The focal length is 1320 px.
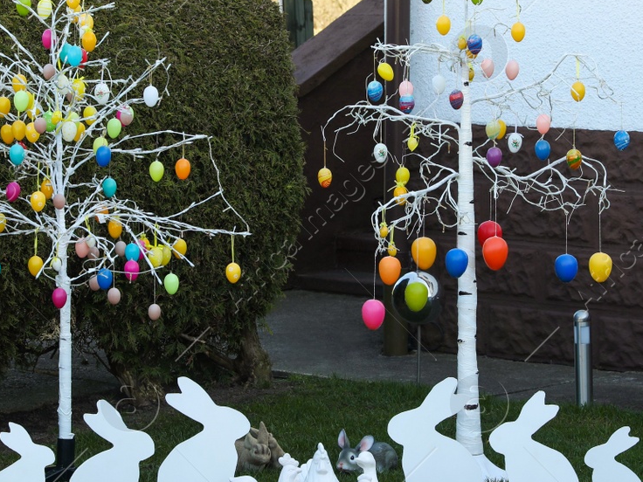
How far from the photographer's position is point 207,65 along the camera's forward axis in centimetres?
677

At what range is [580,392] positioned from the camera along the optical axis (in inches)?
262

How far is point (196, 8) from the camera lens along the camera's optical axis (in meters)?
6.77

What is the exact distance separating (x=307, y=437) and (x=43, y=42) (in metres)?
2.27

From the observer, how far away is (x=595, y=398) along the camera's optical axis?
699cm

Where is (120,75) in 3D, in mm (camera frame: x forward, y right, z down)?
(6329, -968, -799)

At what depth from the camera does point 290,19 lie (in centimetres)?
1313

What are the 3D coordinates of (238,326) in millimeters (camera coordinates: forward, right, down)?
(7144, -449, 462)

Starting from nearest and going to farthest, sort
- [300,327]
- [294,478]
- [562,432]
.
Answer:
[294,478], [562,432], [300,327]

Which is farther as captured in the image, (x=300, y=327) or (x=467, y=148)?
(x=300, y=327)

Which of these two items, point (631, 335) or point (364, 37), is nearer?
point (631, 335)

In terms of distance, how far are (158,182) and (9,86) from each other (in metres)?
1.53

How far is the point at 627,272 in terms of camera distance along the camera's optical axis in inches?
296

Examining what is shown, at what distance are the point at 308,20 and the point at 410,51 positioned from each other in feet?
26.7

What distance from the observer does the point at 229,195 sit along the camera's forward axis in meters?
6.92

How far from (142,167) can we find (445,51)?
6.19ft

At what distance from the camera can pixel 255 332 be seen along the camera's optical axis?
734 centimetres

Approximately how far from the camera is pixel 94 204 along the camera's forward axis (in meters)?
5.30

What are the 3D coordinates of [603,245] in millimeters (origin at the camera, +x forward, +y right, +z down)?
(7572, 1617, 27)

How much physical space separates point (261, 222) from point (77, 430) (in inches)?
58.7

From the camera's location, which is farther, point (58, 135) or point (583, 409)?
point (583, 409)

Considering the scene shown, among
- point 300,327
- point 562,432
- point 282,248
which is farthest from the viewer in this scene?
point 300,327

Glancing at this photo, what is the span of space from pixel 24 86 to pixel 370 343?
409 cm
